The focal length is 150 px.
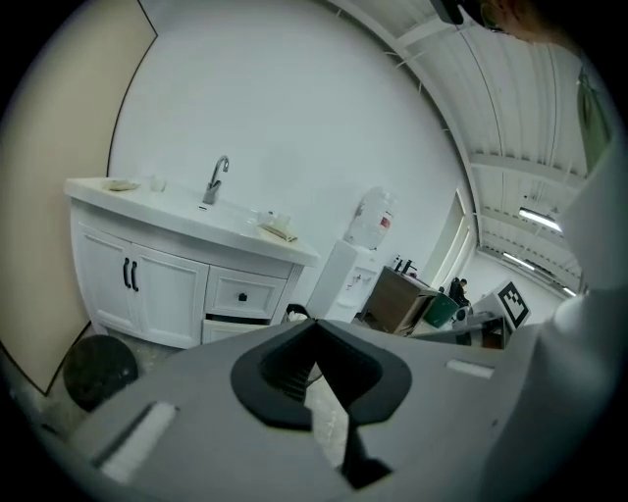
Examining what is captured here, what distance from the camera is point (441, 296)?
2.375m

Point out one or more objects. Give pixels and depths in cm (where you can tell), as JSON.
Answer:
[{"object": "water dispenser", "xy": [353, 266]}, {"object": "white sink cabinet", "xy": [148, 285]}, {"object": "faucet", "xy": [214, 181], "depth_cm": 64.8}]

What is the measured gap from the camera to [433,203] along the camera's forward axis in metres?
1.586

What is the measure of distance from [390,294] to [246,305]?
4.744 ft

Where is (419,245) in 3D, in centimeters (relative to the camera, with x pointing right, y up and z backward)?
(141.9, 4.7, -173.6)

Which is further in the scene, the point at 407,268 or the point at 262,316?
the point at 407,268

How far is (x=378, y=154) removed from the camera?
104.4 cm

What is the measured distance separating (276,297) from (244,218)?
0.474m

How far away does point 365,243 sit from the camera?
1.045 metres

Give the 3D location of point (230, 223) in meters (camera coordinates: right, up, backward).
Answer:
(-0.355, 0.111, -0.579)

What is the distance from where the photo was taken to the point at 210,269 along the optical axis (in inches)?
17.45

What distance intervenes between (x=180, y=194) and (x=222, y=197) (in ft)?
0.778

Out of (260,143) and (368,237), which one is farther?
(368,237)

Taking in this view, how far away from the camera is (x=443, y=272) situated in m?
3.196

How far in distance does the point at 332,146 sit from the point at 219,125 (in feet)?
2.334

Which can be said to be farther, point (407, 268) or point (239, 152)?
point (407, 268)

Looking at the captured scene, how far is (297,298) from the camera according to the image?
1.207 meters

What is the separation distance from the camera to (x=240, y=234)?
40.8cm
